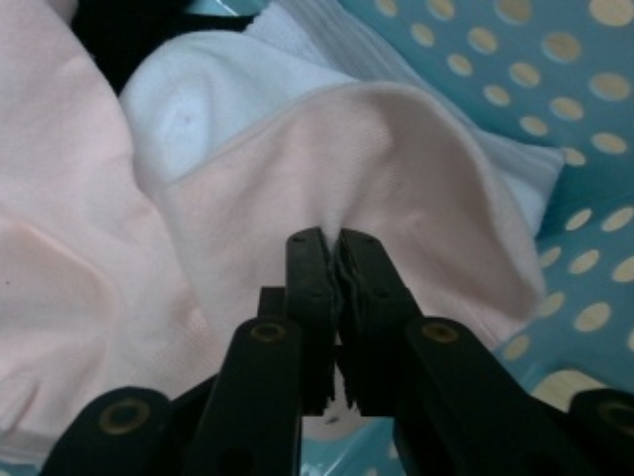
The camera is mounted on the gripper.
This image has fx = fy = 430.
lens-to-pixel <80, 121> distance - 12.0 cm
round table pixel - not in the image
